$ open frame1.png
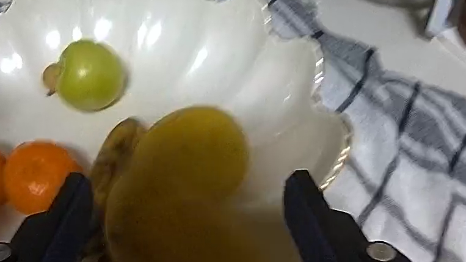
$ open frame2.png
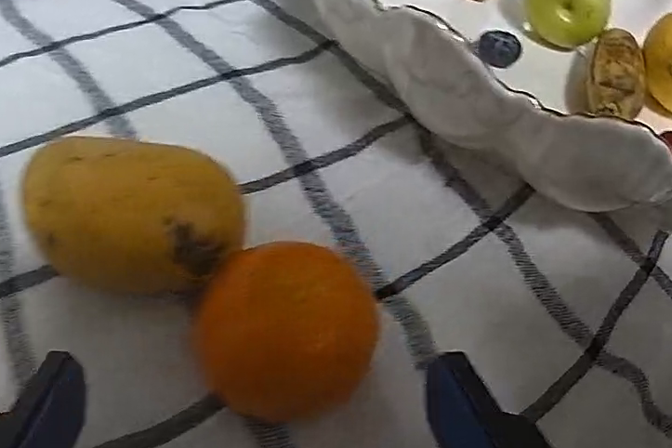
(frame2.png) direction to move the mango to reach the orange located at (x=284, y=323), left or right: right
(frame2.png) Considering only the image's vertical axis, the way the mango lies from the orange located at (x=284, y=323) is up.
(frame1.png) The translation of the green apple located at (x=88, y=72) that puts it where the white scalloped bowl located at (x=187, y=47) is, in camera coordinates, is 6 cm to the right, 2 cm up and 4 cm forward.
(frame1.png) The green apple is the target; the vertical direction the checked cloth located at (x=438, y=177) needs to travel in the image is up.
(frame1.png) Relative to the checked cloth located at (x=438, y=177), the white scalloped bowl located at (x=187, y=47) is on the left in the image.
